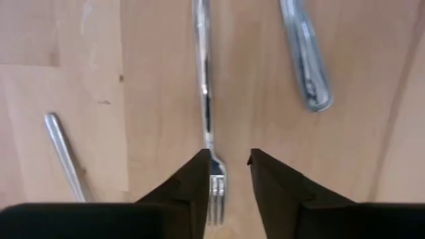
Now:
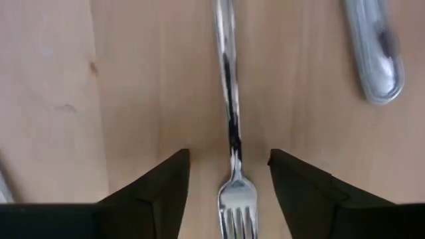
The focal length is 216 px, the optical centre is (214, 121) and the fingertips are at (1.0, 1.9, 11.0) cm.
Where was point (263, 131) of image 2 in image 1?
[231, 124]
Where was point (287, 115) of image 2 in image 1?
[248, 115]
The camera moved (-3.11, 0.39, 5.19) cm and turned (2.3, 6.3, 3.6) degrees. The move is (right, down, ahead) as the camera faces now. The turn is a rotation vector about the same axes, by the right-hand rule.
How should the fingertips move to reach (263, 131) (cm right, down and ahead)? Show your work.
Match in image 1: (231, 124)
Lens distortion: small
Without the rotation = (231, 124) rotated by (-2.3, -6.3, -3.6) degrees = (208, 132)
Shift in x = 208 − 263 = -55 px
Pixels from centre = 208 − 214 = -6 px
Depth = (focal length × move right − pixels from centre × move ahead) / shift = (216 × (-3.11) − (-6) × 5.19) / (-55) = (-671.76 − (-31.14)) / (-55) = -640.62 / (-55) = 11.6 cm
Right of the camera = (x − centre x) × depth / focal length = (263 − 214) × 11.6 / 216 = 2.6 cm
Down from the camera = (y − centre y) × depth / focal length = (131 − 121) × 11.6 / 216 = 0.5 cm
Offset = (right, down, depth) − fingertips = (2.6, 0.5, 11.6) − (1.0, 1.9, 11.0) = (1.6, -1.4, 0.6) cm
If I closed now, would that point be between the fingertips? maybe
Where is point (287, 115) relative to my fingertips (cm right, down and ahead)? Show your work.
Match in image 1: (248, 115)
Lens distortion: small
Without the rotation = (248, 115) rotated by (-2.3, -6.3, -3.6) degrees = (224, 122)
Shift in x = 224 − 287 = -63 px
Pixels from centre = 224 − 214 = 10 px
Depth = (focal length × move right − pixels from centre × move ahead) / shift = (216 × (-3.11) − 10 × 5.19) / (-63) = (-671.76 − 51.9) / (-63) = -723.66 / (-63) = 11.5 cm
Right of the camera = (x − centre x) × depth / focal length = (287 − 214) × 11.5 / 216 = 3.9 cm
Down from the camera = (y − centre y) × depth / focal length = (115 − 121) × 11.5 / 216 = -0.3 cm
Offset = (right, down, depth) − fingertips = (3.9, -0.3, 11.5) − (1.0, 1.9, 11.0) = (2.9, -2.2, 0.5) cm
If I closed now, would that point be between the fingertips? no
